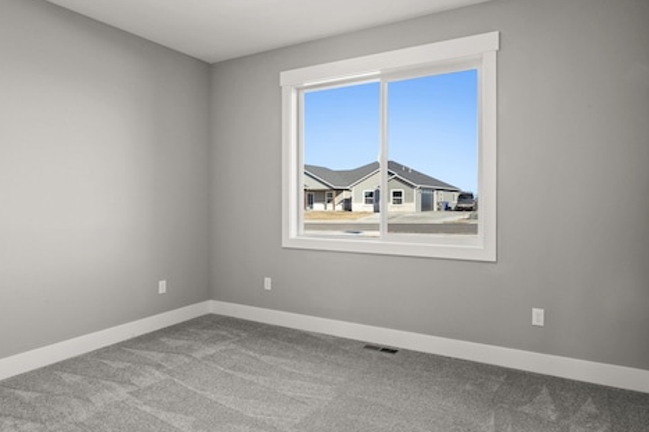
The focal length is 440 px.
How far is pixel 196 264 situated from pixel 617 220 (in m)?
3.58

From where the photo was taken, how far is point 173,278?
165 inches

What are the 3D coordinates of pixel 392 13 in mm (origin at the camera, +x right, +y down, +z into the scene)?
(522, -1553, 3274)

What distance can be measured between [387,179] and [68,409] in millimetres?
2662

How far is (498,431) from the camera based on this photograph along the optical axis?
229 centimetres

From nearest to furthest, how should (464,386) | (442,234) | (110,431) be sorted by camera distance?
(110,431) < (464,386) < (442,234)

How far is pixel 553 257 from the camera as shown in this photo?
293 cm

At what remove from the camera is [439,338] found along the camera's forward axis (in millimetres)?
3361

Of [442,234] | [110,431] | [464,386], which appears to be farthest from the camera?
[442,234]

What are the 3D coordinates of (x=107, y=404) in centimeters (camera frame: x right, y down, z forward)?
(-123, 107, 259)

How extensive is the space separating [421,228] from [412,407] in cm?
146

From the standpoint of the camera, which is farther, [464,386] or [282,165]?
[282,165]

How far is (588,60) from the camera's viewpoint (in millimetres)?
2747

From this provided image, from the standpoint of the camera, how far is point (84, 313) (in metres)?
3.46

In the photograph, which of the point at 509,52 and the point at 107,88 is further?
the point at 107,88

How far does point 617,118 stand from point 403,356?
216cm

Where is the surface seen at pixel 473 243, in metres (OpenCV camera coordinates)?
(1.13, 0.21, 3.33)

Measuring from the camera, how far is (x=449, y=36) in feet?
10.6

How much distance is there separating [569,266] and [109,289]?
3.45 m

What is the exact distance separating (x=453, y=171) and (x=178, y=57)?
278cm

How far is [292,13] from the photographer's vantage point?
3.28 meters

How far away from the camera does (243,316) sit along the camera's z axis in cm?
435

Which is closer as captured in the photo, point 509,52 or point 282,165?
point 509,52
